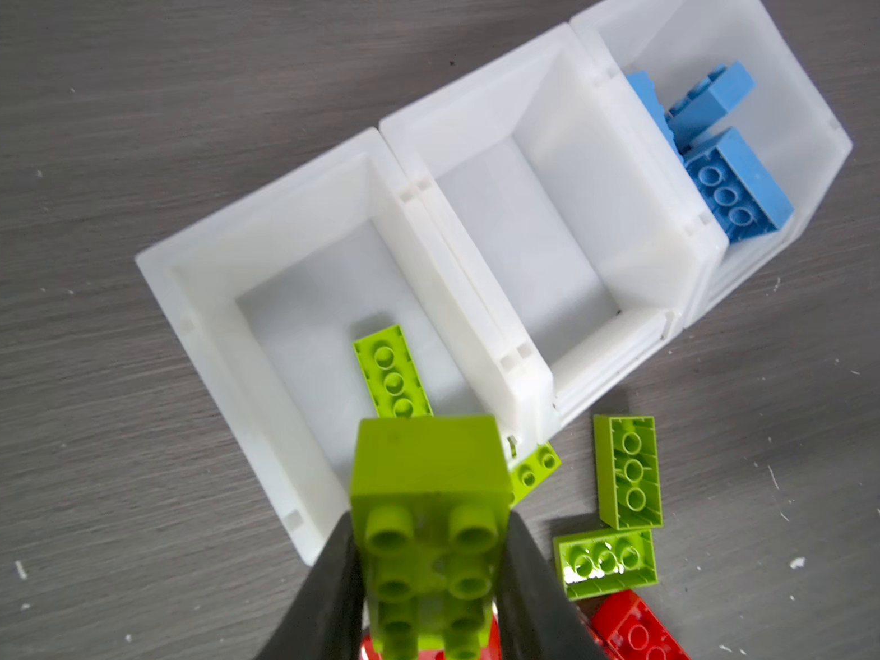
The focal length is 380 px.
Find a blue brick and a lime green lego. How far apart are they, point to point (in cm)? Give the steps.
Blue brick: pixel (748, 202), depth ≈ 23.7 cm
Lime green lego: pixel (624, 435), depth ≈ 24.1 cm
Difference across the image ≈ 15.8 cm
Depth difference = 24.1 - 23.7 = 0.4 cm
Total distance = sqrt(difference across the image^2 + depth difference^2) = sqrt(15.8^2 + 0.4^2) = 15.8 cm
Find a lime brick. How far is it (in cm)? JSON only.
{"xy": [606, 562], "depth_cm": 24.4}
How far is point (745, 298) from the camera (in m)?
0.29
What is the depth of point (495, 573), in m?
0.08
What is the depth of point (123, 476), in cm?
21.8
